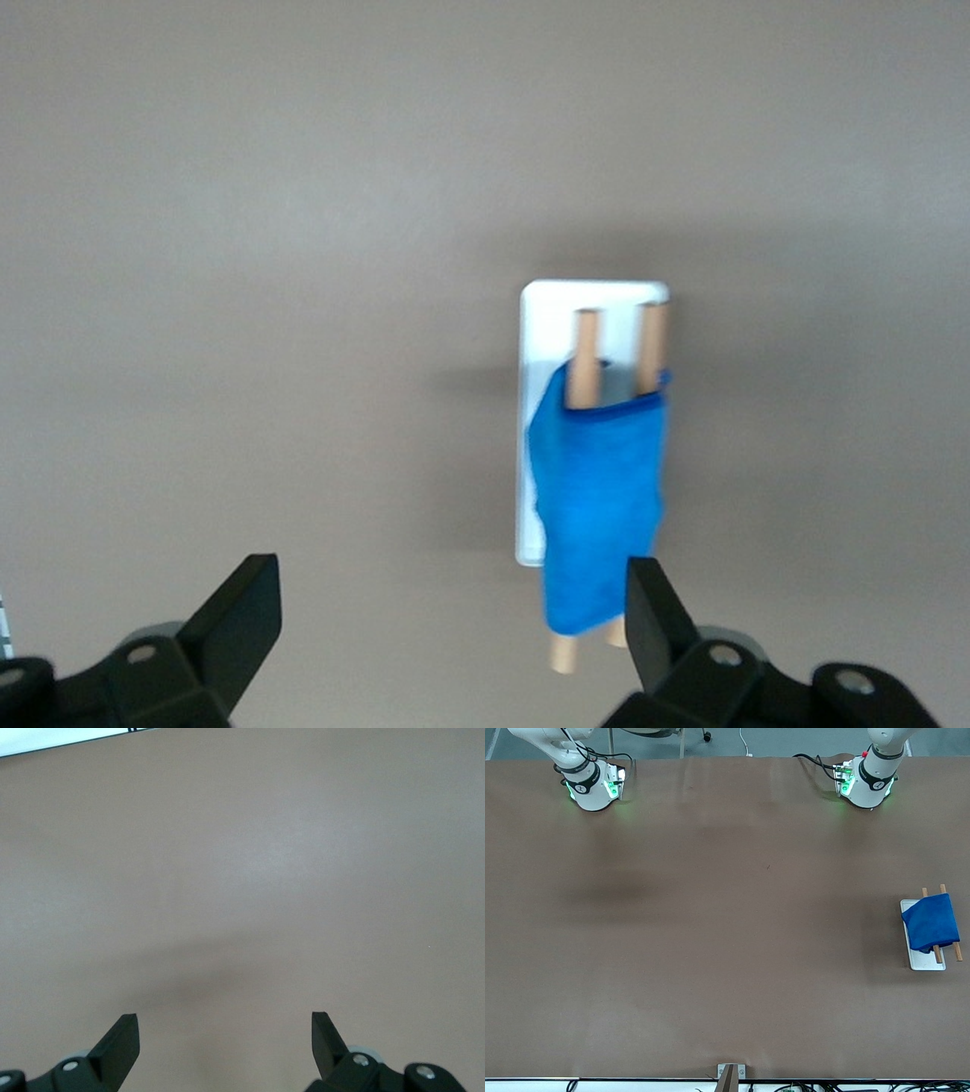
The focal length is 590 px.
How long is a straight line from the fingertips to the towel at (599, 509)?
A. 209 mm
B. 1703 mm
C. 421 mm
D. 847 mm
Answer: A.
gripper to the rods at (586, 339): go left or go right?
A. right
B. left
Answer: A.
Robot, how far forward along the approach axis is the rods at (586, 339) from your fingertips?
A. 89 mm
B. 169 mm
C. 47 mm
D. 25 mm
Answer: B.
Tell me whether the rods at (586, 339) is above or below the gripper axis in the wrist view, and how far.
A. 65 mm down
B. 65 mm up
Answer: B.
